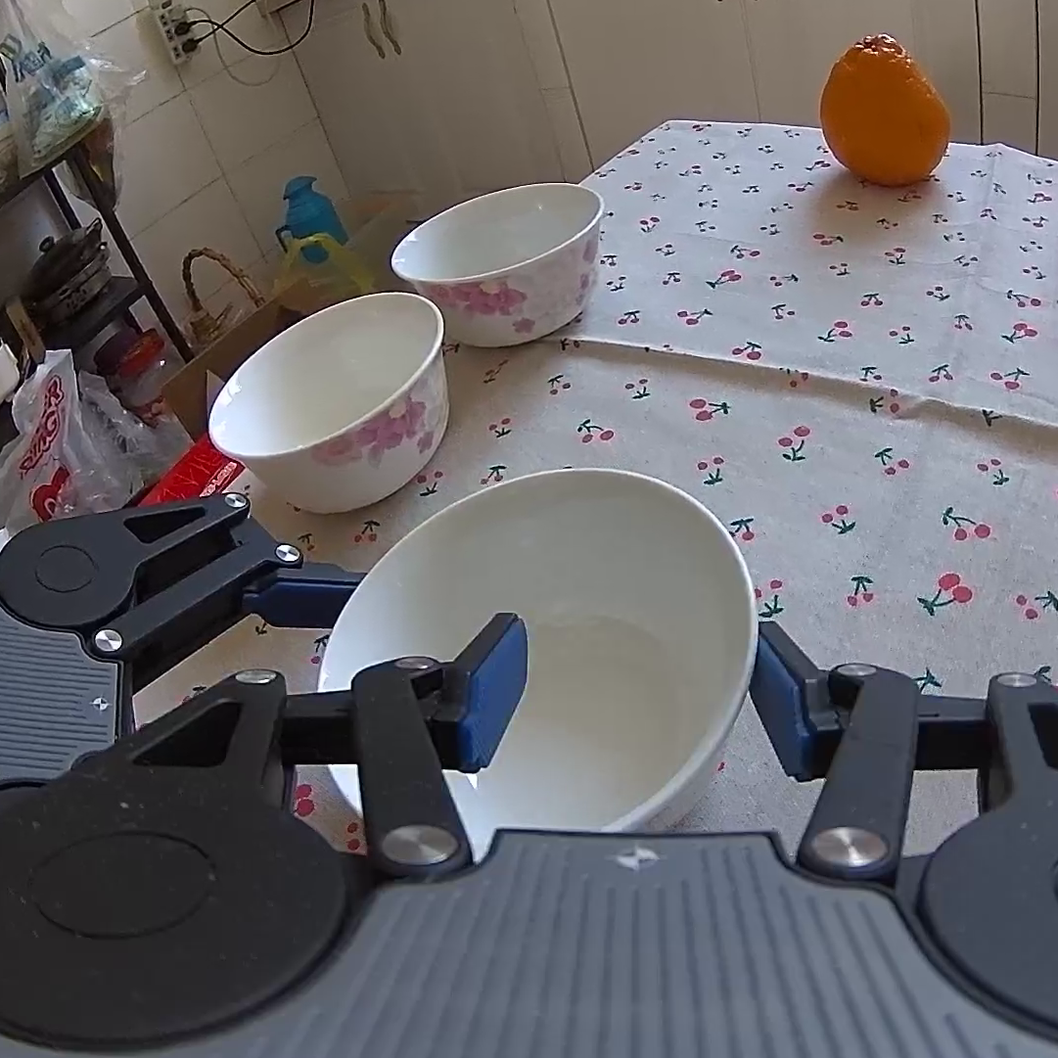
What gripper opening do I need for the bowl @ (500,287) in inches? approx. 3.4 inches
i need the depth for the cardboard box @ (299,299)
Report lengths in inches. approx. 40.7 inches
